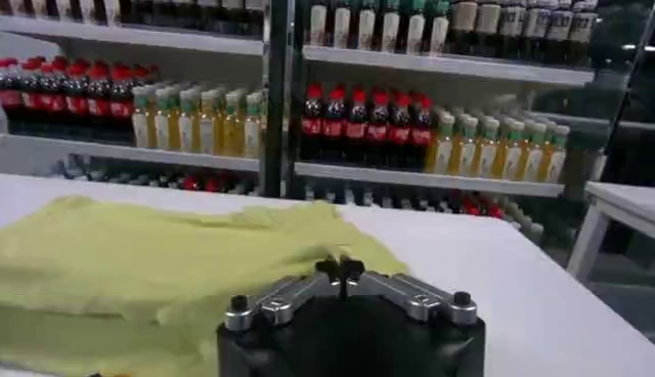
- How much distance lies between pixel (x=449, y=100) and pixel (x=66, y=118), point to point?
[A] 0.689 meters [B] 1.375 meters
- B
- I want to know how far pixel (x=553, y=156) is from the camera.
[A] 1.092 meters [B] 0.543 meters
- A
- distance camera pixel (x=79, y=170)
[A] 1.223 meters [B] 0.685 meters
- A
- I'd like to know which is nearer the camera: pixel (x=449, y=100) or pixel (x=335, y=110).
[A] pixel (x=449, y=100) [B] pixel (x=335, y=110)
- B
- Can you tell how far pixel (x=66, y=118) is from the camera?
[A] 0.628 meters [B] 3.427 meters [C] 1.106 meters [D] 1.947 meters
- C
